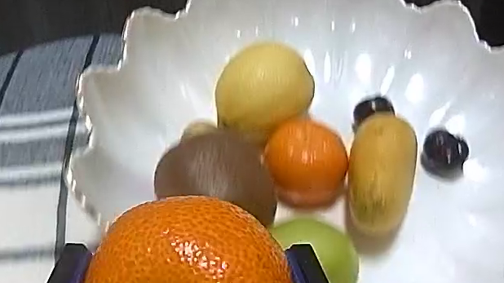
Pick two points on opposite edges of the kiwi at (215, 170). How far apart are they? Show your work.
Actual size ≈ 5.4 cm
Endpoints: (162, 157), (272, 184)
Apparent size = sqrt((272 - 162)^2 + (184 - 157)^2) = 113 px
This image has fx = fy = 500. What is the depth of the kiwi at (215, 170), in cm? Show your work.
Depth = focal length * actual size / apparent size = 500 * 5.4 / 113 = 23.9 cm
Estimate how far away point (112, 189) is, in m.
0.235
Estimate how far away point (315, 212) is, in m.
0.269
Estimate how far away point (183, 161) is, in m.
0.234
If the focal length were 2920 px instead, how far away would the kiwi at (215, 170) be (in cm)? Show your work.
Depth = focal length * actual size / apparent size = 2920 * 5.4 / 113 = 139.5 cm
